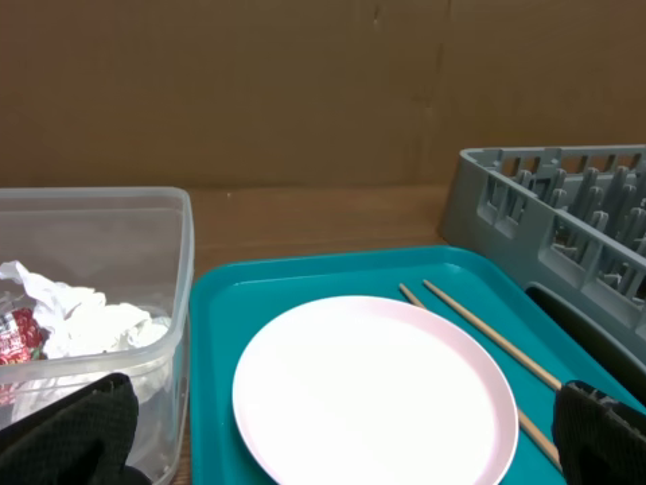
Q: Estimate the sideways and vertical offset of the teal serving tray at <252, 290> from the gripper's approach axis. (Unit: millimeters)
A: It's 87 millimeters to the left and 142 millimeters down in the gripper's frame.
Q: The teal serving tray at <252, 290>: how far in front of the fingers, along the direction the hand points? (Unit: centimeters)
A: I'd say 27.0 centimeters.
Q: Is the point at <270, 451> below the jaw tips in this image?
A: Yes.
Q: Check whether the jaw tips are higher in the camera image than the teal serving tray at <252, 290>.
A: No.
